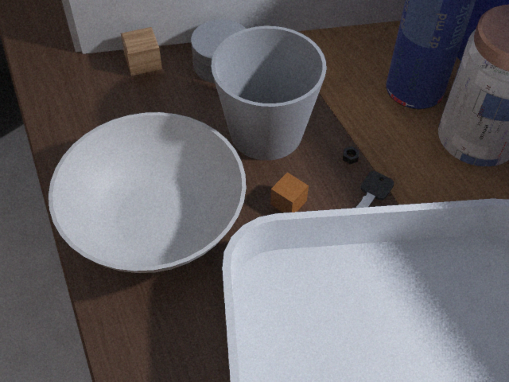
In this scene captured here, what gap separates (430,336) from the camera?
48.1 cm

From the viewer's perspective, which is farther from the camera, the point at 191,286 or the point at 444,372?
the point at 191,286

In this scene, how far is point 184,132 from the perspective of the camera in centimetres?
55.0

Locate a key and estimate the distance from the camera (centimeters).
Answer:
[374,188], 55.7 centimeters

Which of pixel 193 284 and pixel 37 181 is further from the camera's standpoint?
pixel 37 181

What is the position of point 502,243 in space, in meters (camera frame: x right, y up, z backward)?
(0.192, -0.040, -0.527)

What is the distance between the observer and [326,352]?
1.551 ft

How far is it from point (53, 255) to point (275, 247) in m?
1.046

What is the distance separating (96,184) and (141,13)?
179 mm

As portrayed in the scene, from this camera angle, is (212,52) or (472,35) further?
(212,52)

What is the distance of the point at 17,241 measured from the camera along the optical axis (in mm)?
1479

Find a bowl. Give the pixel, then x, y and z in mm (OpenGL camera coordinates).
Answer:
(147, 192), at (-87, -1, -552)

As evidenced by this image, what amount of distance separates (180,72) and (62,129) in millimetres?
122

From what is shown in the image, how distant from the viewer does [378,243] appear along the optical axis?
526mm

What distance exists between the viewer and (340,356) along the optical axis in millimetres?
471

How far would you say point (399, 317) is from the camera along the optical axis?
48.9 cm

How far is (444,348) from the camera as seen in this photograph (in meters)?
0.475

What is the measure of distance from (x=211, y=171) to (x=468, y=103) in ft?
0.681

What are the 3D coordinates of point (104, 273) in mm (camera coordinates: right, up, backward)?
(-113, -62, -512)
